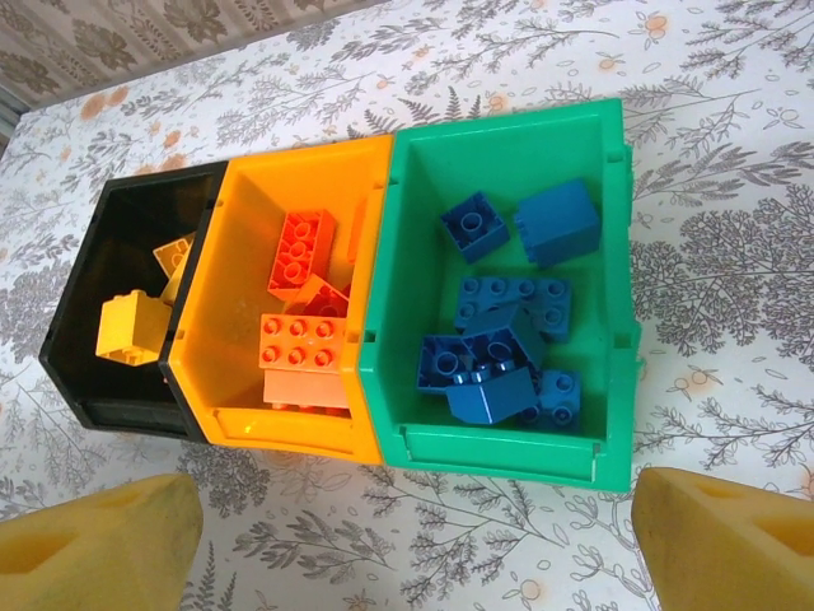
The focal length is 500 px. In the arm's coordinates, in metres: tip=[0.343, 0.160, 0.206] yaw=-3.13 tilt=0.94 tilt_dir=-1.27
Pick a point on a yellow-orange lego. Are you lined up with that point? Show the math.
Yellow-orange lego: pixel (134, 321)
Spot straight below the gripper: (553, 520)
Gap right in the image ≈ -0.244 m
Gap up in the image ≈ 0.127 m
Image right, in the arm's axes = (cos(yaw), sin(yaw)) = (cos(-3.13), sin(-3.13)) = (-1.000, -0.012)
Image up, in the arm's axes = (-sin(yaw), cos(yaw)) = (0.012, -1.000)
Move = gap right * image right + gap up * image up = -0.244 * (-1.000, -0.012) + 0.127 * (0.012, -1.000) = (0.246, -0.124) m
New position = tip + move = (0.343, 0.160) + (0.246, -0.124) = (0.589, 0.036) m
Length of the move = sqrt(0.246^2 + (-0.124)^2) = 0.275 m
Lined up (within 0.02 m)? 0.275 >= 0.02, so no
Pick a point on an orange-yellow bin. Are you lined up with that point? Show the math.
Orange-yellow bin: pixel (335, 177)
Spot straight below the gripper: (553, 520)
Gap right in the image ≈ -0.100 m
Gap up in the image ≈ 0.203 m
Image right, in the arm's axes = (cos(yaw), sin(yaw)) = (cos(-3.13), sin(-3.13)) = (-1.000, -0.012)
Image up, in the arm's axes = (-sin(yaw), cos(yaw)) = (0.012, -1.000)
Move = gap right * image right + gap up * image up = -0.100 * (-1.000, -0.012) + 0.203 * (0.012, -1.000) = (0.102, -0.202) m
New position = tip + move = (0.343, 0.160) + (0.102, -0.202) = (0.445, -0.042) m
Length of the move = sqrt(0.102^2 + (-0.202)^2) = 0.226 m
Lined up (within 0.02 m)? 0.226 >= 0.02, so no
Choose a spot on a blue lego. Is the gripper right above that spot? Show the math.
Blue lego: pixel (557, 223)
Spot straight below the gripper: (553, 520)
Gap right in the image ≈ 0.029 m
Gap up in the image ≈ 0.150 m
Image right, in the arm's axes = (cos(yaw), sin(yaw)) = (cos(-3.13), sin(-3.13)) = (-1.000, -0.012)
Image up, in the arm's axes = (-sin(yaw), cos(yaw)) = (0.012, -1.000)
Move = gap right * image right + gap up * image up = 0.029 * (-1.000, -0.012) + 0.150 * (0.012, -1.000) = (-0.027, -0.150) m
New position = tip + move = (0.343, 0.160) + (-0.027, -0.150) = (0.316, 0.010) m
Length of the move = sqrt((-0.027)^2 + (-0.150)^2) = 0.152 m
Lined up (within 0.02 m)? 0.152 >= 0.02, so no
